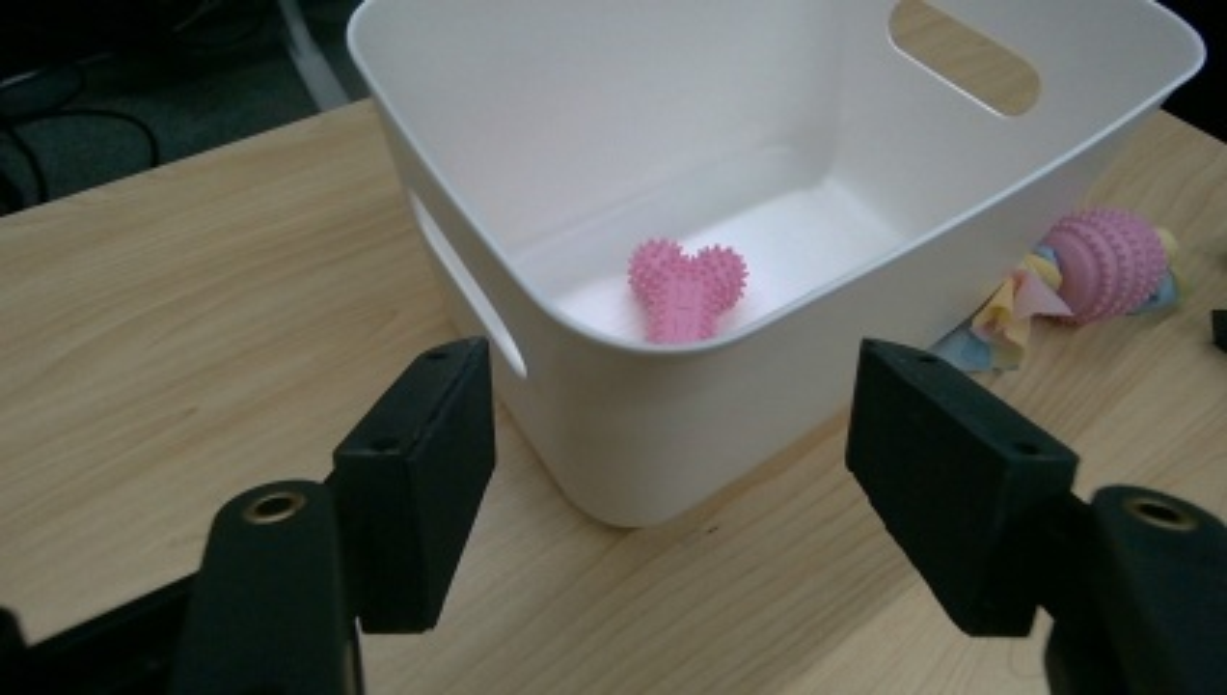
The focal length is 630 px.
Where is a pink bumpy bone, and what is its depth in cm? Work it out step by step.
Pixel: (687, 288)
Endpoints: (635, 292), (742, 292)
Apparent span = 742 − 635 = 107 px
Physical span ≈ 5.1 cm
Distance = focal length × physical span / apparent span = 630 × 5.1 / 107 = 30.0 cm
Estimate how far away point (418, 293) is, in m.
0.325
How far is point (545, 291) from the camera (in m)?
0.322
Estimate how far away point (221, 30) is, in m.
1.590
